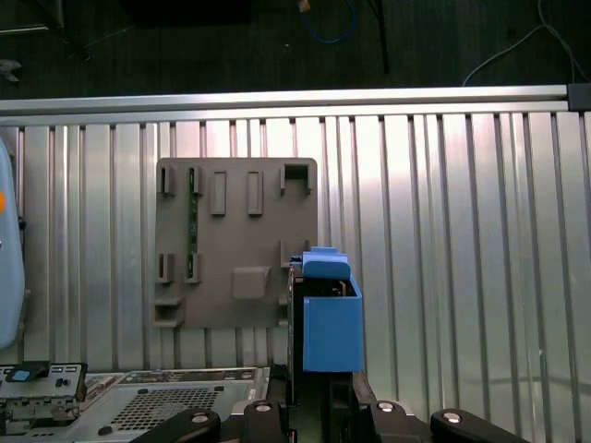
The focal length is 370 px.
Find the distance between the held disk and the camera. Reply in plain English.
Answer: Its depth is about 121 mm.
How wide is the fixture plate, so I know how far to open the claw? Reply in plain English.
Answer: Approximately 202 mm.
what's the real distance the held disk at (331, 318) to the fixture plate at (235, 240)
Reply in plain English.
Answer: Straight line: 356 mm.
